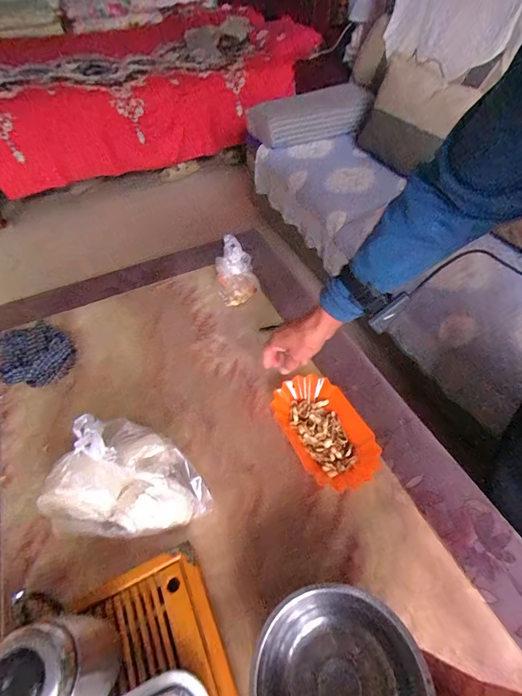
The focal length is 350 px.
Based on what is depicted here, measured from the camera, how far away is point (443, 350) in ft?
2.877

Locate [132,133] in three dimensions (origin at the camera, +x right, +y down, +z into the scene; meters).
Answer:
(-0.683, -1.135, 1.851)

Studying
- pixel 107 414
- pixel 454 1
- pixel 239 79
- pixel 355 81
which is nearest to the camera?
pixel 107 414

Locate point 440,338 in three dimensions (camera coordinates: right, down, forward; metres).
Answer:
(0.458, -0.024, 0.889)

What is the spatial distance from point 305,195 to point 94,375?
1.036 m

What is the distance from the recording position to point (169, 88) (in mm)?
1662

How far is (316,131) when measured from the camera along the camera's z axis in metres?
1.437

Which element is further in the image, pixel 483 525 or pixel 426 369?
pixel 426 369

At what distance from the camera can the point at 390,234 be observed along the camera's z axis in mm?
455

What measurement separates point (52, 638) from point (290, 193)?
53.95 inches

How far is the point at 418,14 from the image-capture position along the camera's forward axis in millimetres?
1265

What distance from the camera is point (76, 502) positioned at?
45.7 centimetres

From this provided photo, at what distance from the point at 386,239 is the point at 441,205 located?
75mm

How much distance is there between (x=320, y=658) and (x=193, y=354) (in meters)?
0.537

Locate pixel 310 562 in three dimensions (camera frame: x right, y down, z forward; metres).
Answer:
(0.074, 0.318, 0.521)

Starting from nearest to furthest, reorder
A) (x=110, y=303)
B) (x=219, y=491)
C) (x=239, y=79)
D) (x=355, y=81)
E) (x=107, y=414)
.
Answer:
(x=219, y=491), (x=107, y=414), (x=110, y=303), (x=355, y=81), (x=239, y=79)

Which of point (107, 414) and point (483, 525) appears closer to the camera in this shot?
point (483, 525)

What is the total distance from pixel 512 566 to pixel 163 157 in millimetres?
2380

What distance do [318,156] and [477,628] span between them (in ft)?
4.733

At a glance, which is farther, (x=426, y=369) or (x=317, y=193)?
(x=317, y=193)

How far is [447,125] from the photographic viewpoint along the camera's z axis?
122.0 cm

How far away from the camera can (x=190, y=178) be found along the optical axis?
2.163 m

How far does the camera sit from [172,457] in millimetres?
534
